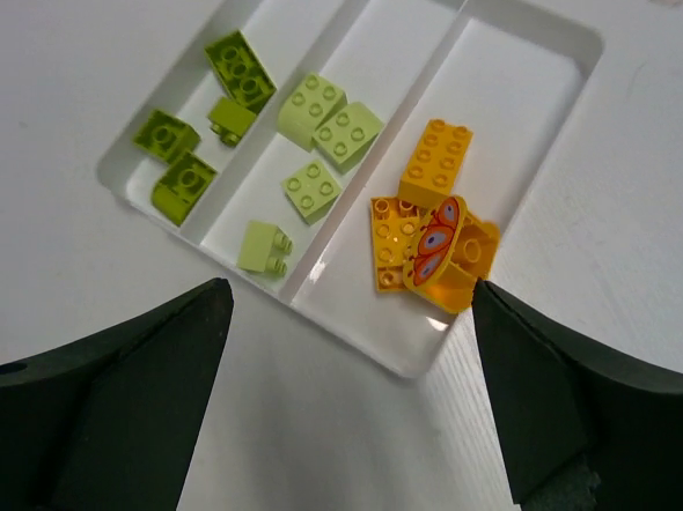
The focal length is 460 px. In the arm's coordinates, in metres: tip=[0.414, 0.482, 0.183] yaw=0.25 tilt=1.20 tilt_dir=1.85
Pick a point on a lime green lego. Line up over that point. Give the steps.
Lime green lego: pixel (317, 100)
Where the gripper would land: (375, 337)
Offset right in the image ≈ -0.041 m
Offset up in the image ≈ 0.163 m
Image right, in the arm's axes = (cos(yaw), sin(yaw)) = (cos(0.25), sin(0.25)) = (0.969, 0.247)
Image up, in the arm's axes = (-sin(yaw), cos(yaw)) = (-0.247, 0.969)
Move = offset right × image right + offset up × image up = -0.041 × (0.969, 0.247) + 0.163 × (-0.247, 0.969) = (-0.080, 0.148) m
Target = tip + move = (0.414, 0.482) + (-0.080, 0.148) = (0.334, 0.630) m
Length of the move = √((-0.080)² + 0.148²) = 0.168 m
Lined up before the move (within 0.02 m)? 0.168 ≥ 0.02, so no
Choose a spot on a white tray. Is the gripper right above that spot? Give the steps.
White tray: pixel (420, 43)
Where the gripper would land: (375, 337)
Offset right in the image ≈ 0.033 m
Offset up in the image ≈ 0.223 m
Image right, in the arm's axes = (cos(yaw), sin(yaw)) = (cos(0.25), sin(0.25)) = (0.969, 0.247)
Image up, in the arm's axes = (-sin(yaw), cos(yaw)) = (-0.247, 0.969)
Move = offset right × image right + offset up × image up = 0.033 × (0.969, 0.247) + 0.223 × (-0.247, 0.969) = (-0.023, 0.224) m
Target = tip + move = (0.414, 0.482) + (-0.023, 0.224) = (0.391, 0.706) m
Length of the move = √((-0.023)² + 0.224²) = 0.225 m
Lined up (within 0.02 m)? 0.225 ≥ 0.02, so no
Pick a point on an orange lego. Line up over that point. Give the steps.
Orange lego: pixel (433, 167)
Where the gripper would land: (375, 337)
Offset right in the image ≈ 0.037 m
Offset up in the image ≈ 0.102 m
Image right, in the arm's axes = (cos(yaw), sin(yaw)) = (cos(0.25), sin(0.25)) = (0.969, 0.247)
Image up, in the arm's axes = (-sin(yaw), cos(yaw)) = (-0.247, 0.969)
Move = offset right × image right + offset up × image up = 0.037 × (0.969, 0.247) + 0.102 × (-0.247, 0.969) = (0.011, 0.108) m
Target = tip + move = (0.414, 0.482) + (0.011, 0.108) = (0.425, 0.590) m
Length of the move = √(0.011² + 0.108²) = 0.109 m
Lined up before the move (within 0.02 m)? 0.109 ≥ 0.02, so no
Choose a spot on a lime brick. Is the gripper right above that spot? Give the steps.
Lime brick: pixel (343, 140)
Where the gripper would land: (375, 337)
Offset right in the image ≈ -0.022 m
Offset up in the image ≈ 0.131 m
Image right, in the arm's axes = (cos(yaw), sin(yaw)) = (cos(0.25), sin(0.25)) = (0.969, 0.247)
Image up, in the arm's axes = (-sin(yaw), cos(yaw)) = (-0.247, 0.969)
Move = offset right × image right + offset up × image up = -0.022 × (0.969, 0.247) + 0.131 × (-0.247, 0.969) = (-0.054, 0.122) m
Target = tip + move = (0.414, 0.482) + (-0.054, 0.122) = (0.360, 0.604) m
Length of the move = √((-0.054)² + 0.122²) = 0.133 m
Lined up (within 0.02 m)? 0.133 ≥ 0.02, so no
